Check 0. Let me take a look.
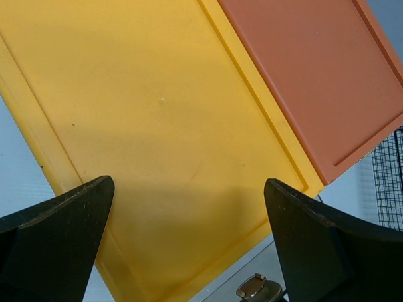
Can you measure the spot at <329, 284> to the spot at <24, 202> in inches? approx 14.4 inches
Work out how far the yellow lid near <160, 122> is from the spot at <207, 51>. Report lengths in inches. Around 2.6 inches, point to point.
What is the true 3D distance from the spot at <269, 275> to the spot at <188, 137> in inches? The distance is about 13.4 inches.
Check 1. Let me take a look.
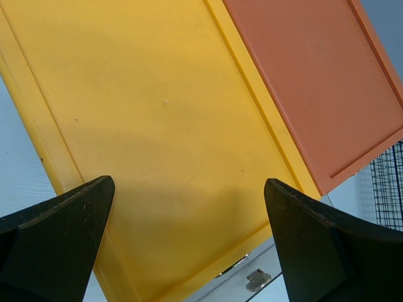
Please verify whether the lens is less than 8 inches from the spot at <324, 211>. Yep
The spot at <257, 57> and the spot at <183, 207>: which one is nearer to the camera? The spot at <183, 207> is the nearer one.
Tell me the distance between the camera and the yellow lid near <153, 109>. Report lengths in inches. I'd estimate 6.4 inches.
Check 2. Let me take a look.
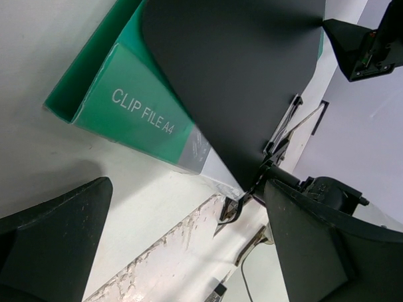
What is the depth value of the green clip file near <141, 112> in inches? About 4.9 inches from the camera.
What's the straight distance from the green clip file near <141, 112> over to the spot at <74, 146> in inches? Best guess: 1.5 inches.
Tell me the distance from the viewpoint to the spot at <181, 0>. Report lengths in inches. The depth is 4.5 inches.
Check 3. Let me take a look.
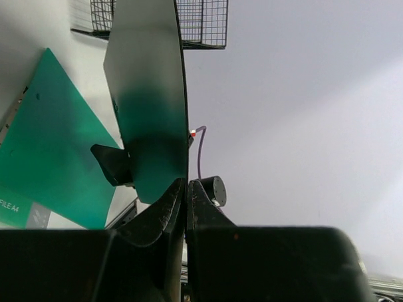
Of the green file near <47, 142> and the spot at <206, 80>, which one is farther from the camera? My answer is the spot at <206, 80>.
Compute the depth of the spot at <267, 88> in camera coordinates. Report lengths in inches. About 31.0 inches.
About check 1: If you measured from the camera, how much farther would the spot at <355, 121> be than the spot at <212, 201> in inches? By about 2.4 inches.
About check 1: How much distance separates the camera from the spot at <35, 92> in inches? Depth: 5.5 inches.
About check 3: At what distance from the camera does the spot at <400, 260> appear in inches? Maybe 32.5 inches.
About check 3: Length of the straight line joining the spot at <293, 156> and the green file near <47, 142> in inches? About 26.6 inches apart.
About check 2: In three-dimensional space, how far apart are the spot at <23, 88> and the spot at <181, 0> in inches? It's about 2.9 inches.
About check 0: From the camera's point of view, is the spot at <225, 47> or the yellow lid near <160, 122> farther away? Probably the spot at <225, 47>.
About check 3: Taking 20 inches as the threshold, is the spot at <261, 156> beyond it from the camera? Yep
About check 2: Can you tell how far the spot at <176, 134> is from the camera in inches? The camera is 6.2 inches from the spot at <176, 134>.
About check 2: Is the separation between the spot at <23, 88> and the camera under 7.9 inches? Yep
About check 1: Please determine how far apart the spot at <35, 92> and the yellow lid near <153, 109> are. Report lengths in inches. About 2.6 inches apart.
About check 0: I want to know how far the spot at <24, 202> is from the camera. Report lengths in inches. I'd estimate 12.9 inches.
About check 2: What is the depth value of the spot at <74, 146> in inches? Approximately 5.0 inches.
